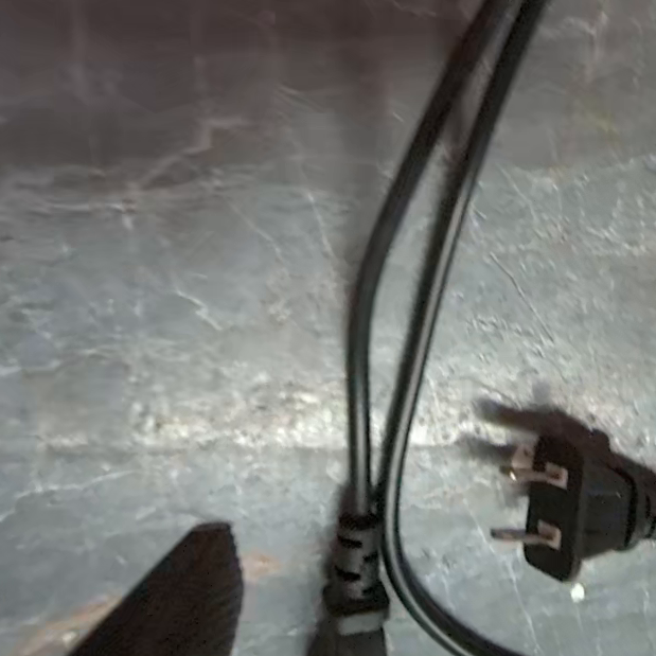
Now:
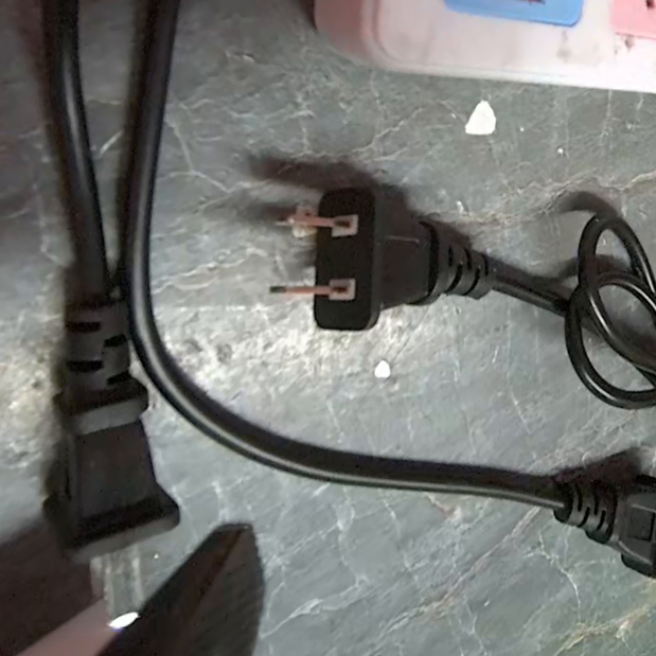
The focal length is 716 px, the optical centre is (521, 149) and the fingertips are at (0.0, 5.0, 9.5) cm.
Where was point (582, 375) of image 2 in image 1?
out of view
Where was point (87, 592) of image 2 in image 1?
out of view
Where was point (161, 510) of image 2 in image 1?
out of view
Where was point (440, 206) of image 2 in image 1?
[642, 450]
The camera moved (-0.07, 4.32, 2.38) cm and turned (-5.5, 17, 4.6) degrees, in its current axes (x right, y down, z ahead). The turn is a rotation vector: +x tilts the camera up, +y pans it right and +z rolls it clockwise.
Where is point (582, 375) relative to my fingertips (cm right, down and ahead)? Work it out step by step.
Match in image 1: out of view, so can't triangulate
Estimated depth ≈ 19.5 cm
Right of the camera ≈ 1.7 cm
Down from the camera ≈ 5.8 cm
Offset = (right, down, depth) - fingertips = (1.7, 5.8, 19.5) - (0.0, 5.0, 9.5) = (1.7, 0.8, 10.0) cm
If I closed now, would that point be between the fingertips? no
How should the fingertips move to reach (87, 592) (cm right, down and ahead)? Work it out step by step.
Match in image 1: out of view, so can't triangulate
Estimated depth ≈ 14.8 cm
Right of the camera ≈ -9.0 cm
Down from the camera ≈ 8.6 cm
Offset = (right, down, depth) - fingertips = (-9.0, 8.6, 14.8) - (0.0, 5.0, 9.5) = (-9.0, 3.6, 5.3) cm
If I closed now, would that point be between the fingertips? no
